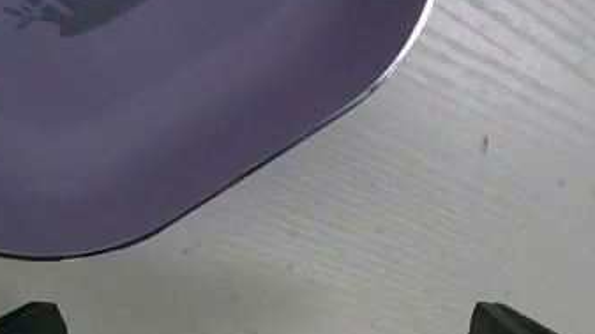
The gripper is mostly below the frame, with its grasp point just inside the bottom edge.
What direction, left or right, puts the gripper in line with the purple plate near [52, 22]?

Left.

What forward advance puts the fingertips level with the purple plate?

6.6 centimeters.

